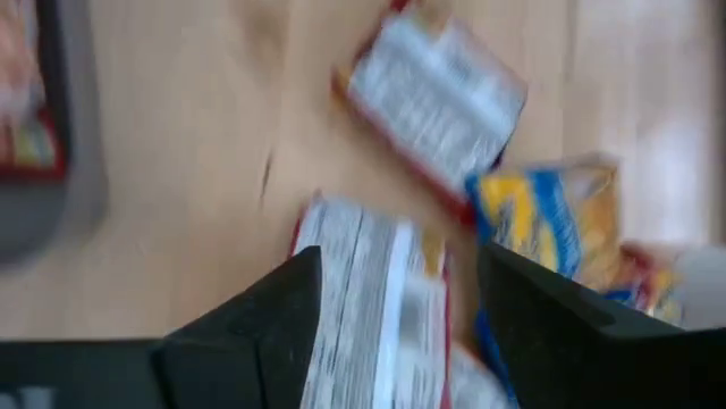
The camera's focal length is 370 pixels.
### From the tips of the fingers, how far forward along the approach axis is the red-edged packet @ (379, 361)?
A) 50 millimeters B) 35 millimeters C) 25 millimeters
A) 50 millimeters

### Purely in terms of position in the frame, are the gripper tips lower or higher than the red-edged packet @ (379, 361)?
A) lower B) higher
B) higher

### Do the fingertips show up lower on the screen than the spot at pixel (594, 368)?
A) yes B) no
B) no

